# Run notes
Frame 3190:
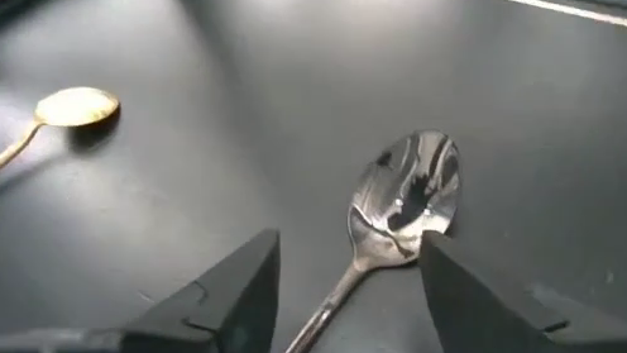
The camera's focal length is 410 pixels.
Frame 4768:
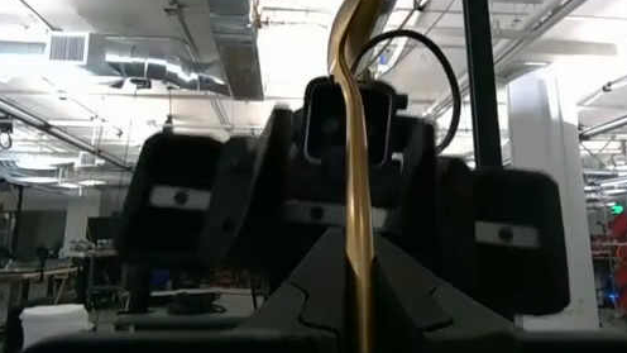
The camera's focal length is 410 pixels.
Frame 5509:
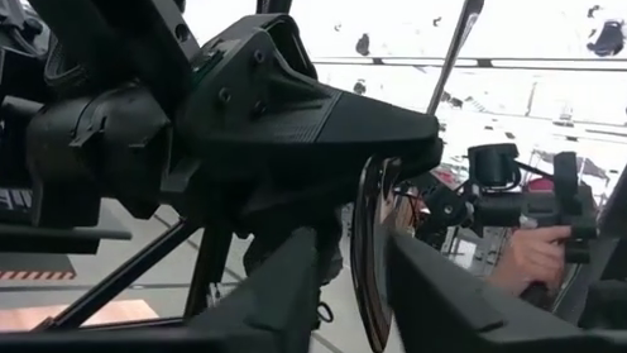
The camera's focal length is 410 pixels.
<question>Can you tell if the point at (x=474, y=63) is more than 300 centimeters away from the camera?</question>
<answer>yes</answer>
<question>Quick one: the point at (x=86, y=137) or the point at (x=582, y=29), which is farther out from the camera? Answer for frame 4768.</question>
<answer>the point at (x=86, y=137)</answer>
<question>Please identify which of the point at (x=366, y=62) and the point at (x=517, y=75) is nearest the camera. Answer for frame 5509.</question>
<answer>the point at (x=517, y=75)</answer>
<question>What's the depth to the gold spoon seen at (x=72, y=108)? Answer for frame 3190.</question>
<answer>21.3 centimeters</answer>
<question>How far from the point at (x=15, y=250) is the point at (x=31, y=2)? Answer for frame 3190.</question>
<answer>22.6 centimeters</answer>
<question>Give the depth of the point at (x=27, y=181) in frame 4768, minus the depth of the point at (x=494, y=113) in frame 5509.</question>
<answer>108.3 centimeters</answer>
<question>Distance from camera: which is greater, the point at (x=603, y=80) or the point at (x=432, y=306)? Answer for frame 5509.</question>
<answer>the point at (x=603, y=80)</answer>
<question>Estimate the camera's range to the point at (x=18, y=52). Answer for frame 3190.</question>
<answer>26.8 centimeters</answer>
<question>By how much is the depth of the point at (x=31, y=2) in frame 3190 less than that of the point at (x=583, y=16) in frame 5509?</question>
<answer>290.4 centimeters</answer>
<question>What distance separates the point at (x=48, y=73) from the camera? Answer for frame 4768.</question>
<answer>360.4 centimeters</answer>
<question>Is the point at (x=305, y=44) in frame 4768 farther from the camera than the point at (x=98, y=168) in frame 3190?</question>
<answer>yes</answer>
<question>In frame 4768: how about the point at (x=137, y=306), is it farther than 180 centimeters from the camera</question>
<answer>no</answer>
